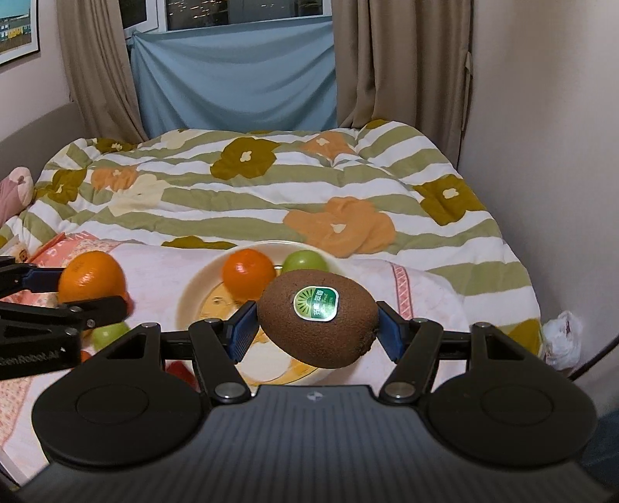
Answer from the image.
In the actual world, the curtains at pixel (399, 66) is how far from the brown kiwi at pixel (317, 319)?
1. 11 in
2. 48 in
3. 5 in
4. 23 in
2. 48 in
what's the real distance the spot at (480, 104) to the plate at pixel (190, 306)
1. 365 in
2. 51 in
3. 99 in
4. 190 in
2. 51 in
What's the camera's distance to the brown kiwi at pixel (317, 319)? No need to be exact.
5 in
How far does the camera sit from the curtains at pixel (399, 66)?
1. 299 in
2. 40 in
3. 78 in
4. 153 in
2. 40 in
